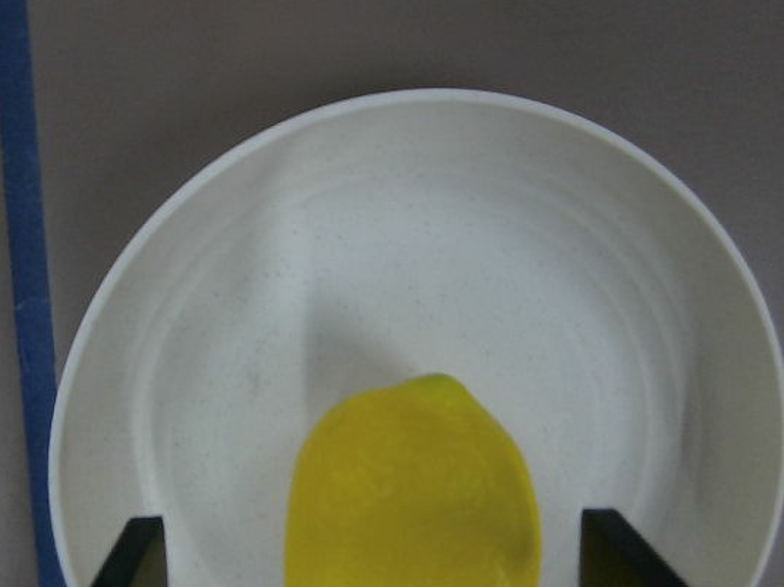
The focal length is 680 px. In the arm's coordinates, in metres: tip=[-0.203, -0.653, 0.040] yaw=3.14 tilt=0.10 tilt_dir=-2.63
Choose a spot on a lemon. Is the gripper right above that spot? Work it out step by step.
Lemon: pixel (416, 504)
Spot straight below the gripper: (357, 500)
Error right in the image ~ 0.015 m
Error up in the image ~ -0.001 m
Image right, in the arm's axes = (cos(yaw), sin(yaw)) = (cos(3.14), sin(3.14)) = (-1.000, 0.002)
Image up, in the arm's axes = (-sin(yaw), cos(yaw)) = (-0.002, -1.000)
Move = error right * image right + error up * image up = 0.015 * (-1.000, 0.002) + (-0.001) * (-0.002, -1.000) = (-0.015, 0.001) m
New position = tip + move = (-0.203, -0.653) + (-0.015, 0.001) = (-0.218, -0.652) m
Distance to move = sqrt((-0.015)**2 + 0.001**2) = 0.015 m
Lined up (within 0.02 m)? 0.015 < 0.02, so yes
